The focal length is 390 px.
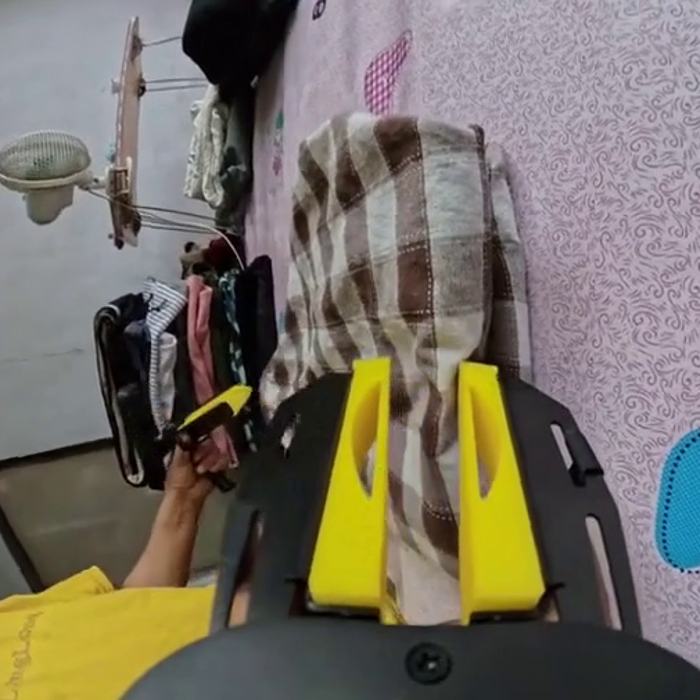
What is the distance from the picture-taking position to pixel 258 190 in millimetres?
843

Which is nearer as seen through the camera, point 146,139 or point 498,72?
point 498,72

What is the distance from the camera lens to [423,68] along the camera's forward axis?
0.249 meters

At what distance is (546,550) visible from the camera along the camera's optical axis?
5.9 cm

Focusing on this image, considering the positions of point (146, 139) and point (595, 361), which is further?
point (146, 139)

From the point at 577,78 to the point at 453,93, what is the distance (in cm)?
9.9

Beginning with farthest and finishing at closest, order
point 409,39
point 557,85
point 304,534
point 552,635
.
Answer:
point 409,39 > point 557,85 > point 304,534 > point 552,635

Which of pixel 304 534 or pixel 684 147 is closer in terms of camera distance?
pixel 304 534

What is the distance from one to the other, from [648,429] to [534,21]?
228mm

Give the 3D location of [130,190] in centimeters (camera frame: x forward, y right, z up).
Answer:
(91.8, -59.7, 41.8)

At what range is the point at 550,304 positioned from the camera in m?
0.184

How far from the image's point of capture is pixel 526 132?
18.1 cm

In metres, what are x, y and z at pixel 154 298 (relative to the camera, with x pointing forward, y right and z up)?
(0.696, -0.373, 0.097)

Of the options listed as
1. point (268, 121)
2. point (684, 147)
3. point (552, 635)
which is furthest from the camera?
point (268, 121)

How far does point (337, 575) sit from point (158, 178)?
1706 millimetres

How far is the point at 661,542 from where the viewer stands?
0.128 metres

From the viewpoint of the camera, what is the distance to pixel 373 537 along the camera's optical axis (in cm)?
6.6

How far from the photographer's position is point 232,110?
2.809 ft

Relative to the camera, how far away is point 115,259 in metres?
1.446

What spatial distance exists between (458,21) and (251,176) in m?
0.783

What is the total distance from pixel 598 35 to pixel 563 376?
6.96 inches

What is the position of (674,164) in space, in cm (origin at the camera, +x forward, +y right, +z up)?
(10.9, 12.7, 7.8)

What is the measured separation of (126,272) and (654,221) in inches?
68.16
